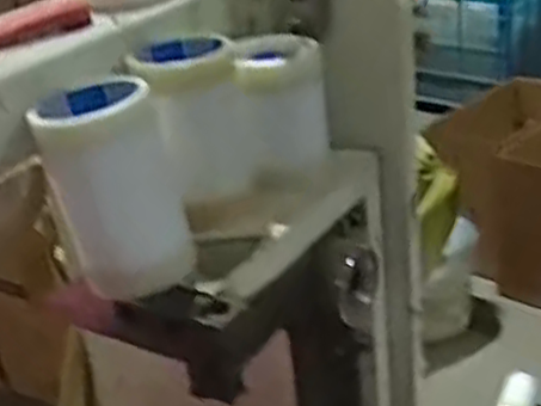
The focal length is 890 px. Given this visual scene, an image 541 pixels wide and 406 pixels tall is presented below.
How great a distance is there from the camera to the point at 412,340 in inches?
36.31

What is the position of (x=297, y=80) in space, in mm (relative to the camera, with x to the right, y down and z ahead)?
(23, -101, 739)

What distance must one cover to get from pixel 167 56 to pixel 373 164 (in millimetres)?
222

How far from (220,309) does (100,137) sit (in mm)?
151

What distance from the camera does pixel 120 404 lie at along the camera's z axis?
1252 mm

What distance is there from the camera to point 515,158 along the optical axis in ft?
5.910

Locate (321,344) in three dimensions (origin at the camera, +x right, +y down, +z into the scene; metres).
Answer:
(0.049, 0.134, 0.837)

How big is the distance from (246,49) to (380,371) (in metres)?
0.385

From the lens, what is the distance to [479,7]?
1.864 meters

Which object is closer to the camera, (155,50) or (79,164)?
(79,164)

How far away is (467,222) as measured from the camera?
201.2 centimetres

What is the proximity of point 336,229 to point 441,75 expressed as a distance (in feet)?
5.145

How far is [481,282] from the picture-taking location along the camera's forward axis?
217.8cm

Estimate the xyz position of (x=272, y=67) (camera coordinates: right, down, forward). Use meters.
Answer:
(0.002, -0.109, 0.723)

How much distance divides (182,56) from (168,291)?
7.25 inches

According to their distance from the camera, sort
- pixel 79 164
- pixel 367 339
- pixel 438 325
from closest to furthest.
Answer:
pixel 79 164, pixel 367 339, pixel 438 325

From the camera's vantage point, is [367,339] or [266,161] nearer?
[266,161]

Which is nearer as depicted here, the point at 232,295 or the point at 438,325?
the point at 232,295

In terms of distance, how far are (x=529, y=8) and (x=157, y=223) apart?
1.344 metres

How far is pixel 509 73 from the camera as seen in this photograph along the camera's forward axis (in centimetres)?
216.4

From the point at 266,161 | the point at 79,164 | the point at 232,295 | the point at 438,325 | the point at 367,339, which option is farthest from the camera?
the point at 438,325

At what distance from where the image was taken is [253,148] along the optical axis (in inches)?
28.99

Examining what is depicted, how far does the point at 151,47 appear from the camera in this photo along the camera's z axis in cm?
69.8
